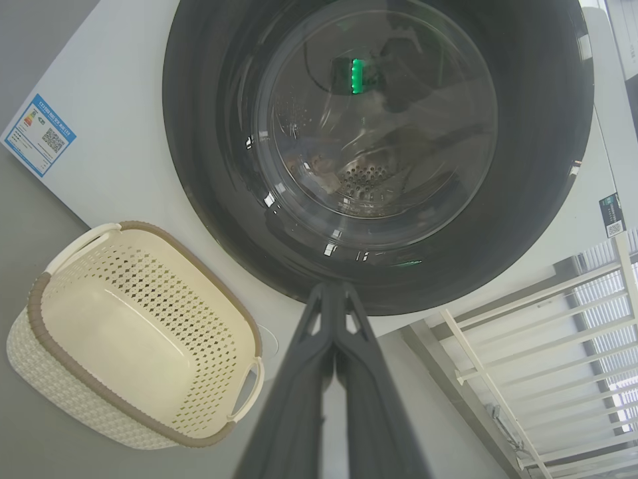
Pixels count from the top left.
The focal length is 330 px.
I need to know which is nearer the camera, point (222, 112) or point (444, 29). Tell me briefly.
It looks like point (444, 29) is nearer.
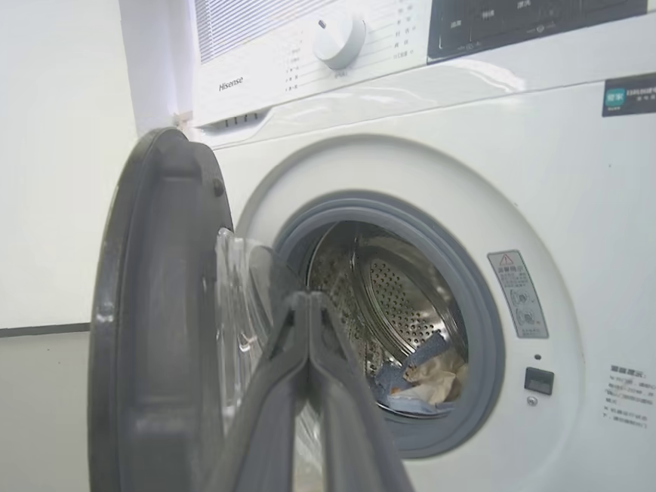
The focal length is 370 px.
I need to know which is nearer the camera, point (545, 227) or point (266, 118). Tell me briefly.
It looks like point (545, 227) is nearer.
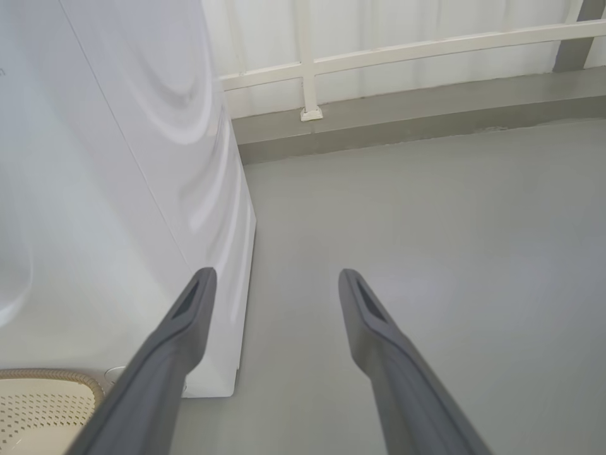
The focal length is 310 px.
I need to know which is nearer the camera, point (445, 82) or point (189, 56). Tell me briefly.
It looks like point (189, 56) is nearer.
